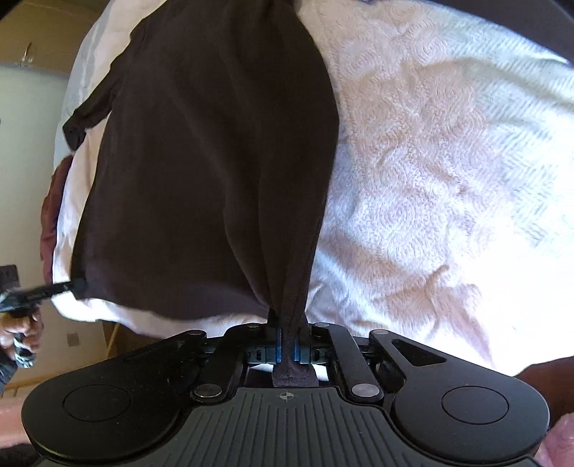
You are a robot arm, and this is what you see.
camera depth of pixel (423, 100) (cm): 17
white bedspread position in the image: (448, 179)
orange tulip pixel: No orange tulip in this image
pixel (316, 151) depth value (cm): 18
